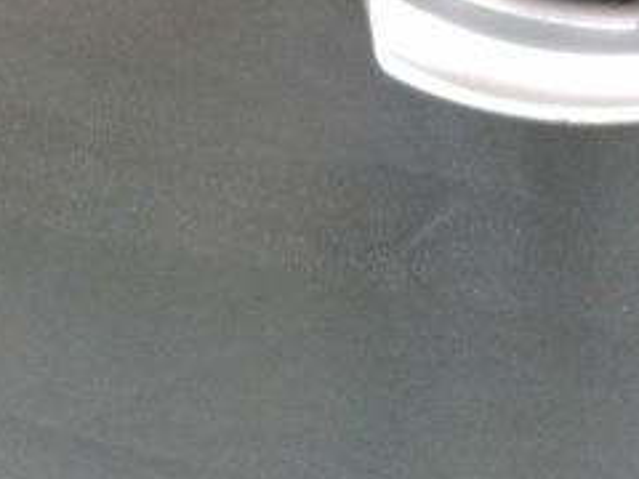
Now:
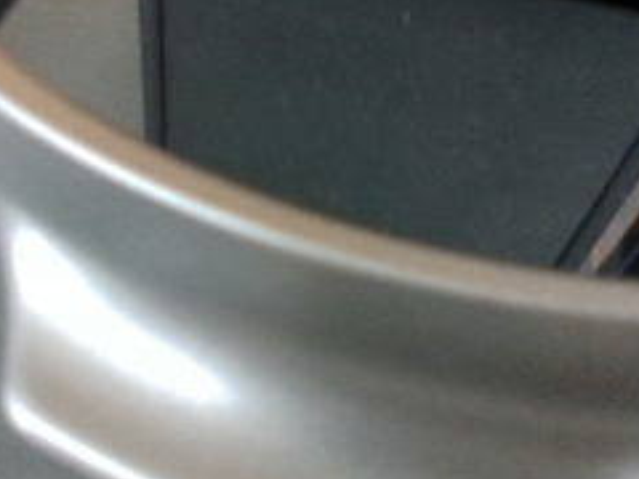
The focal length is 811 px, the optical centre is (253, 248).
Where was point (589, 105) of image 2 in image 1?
out of view
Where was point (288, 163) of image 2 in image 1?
out of view
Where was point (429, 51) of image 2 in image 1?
out of view
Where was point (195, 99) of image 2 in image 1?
out of view
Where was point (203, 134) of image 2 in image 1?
out of view
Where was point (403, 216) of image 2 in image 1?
out of view
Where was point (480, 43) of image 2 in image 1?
out of view
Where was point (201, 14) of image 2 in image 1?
out of view
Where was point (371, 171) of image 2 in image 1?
out of view
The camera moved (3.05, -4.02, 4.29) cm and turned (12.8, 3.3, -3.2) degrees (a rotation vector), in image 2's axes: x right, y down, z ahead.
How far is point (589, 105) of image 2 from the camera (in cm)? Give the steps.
Match in image 1: out of view, so can't triangulate
Depth ≈ 17.7 cm
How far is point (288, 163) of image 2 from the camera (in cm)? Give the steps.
Match in image 1: out of view, so can't triangulate
Depth ≈ 21.4 cm
